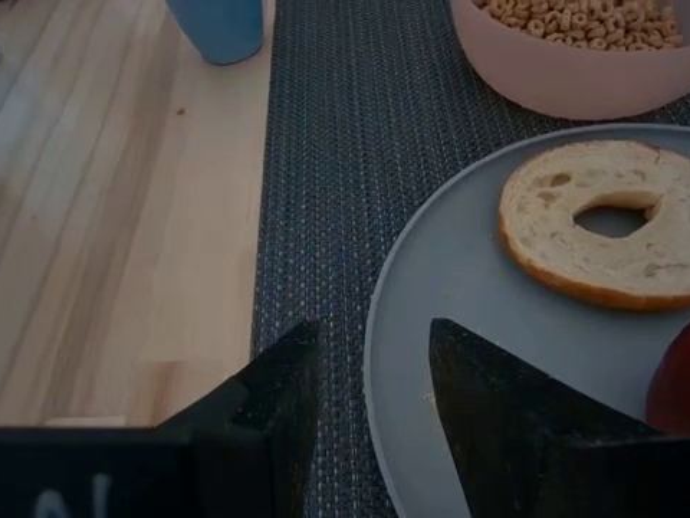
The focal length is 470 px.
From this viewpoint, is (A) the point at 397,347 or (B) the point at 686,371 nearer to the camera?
(B) the point at 686,371

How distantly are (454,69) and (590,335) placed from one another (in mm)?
209

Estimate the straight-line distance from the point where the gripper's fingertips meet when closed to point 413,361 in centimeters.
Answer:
11.0

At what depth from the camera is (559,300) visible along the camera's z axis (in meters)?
0.224

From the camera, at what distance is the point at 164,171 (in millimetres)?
311

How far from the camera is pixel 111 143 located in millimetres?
334

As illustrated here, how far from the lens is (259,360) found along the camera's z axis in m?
0.081

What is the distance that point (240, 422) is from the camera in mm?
61

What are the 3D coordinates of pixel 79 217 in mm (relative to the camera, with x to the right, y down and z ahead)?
(-171, -26, 297)

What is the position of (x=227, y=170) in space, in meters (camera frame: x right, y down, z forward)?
(-0.077, -0.058, 0.305)

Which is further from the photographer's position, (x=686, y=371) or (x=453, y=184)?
(x=453, y=184)

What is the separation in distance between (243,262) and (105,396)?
0.097 meters

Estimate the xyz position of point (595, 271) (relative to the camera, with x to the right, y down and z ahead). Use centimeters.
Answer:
(11.5, 0.6, 21.4)

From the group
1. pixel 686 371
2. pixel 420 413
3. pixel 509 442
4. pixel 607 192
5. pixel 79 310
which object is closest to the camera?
pixel 509 442

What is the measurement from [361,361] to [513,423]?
0.516ft

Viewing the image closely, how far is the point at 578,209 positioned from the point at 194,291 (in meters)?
0.206

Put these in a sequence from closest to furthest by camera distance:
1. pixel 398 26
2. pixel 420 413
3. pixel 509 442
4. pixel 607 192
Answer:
pixel 509 442, pixel 420 413, pixel 607 192, pixel 398 26

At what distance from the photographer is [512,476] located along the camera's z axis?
6.9 cm

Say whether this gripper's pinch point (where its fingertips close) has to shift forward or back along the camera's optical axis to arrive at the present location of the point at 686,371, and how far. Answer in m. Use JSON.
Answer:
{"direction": "forward", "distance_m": 0.046}

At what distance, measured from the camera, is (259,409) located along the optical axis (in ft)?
0.210

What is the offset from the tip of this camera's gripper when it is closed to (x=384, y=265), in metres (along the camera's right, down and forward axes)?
(0.010, -0.017, 0.117)

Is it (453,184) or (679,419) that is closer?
(679,419)

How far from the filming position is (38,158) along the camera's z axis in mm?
333

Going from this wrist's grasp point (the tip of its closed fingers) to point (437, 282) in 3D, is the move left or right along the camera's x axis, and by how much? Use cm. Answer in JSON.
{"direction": "right", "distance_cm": 3.7}

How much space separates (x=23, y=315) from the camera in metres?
0.260

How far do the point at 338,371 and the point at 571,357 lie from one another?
0.106 m

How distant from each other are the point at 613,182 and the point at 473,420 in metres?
0.203
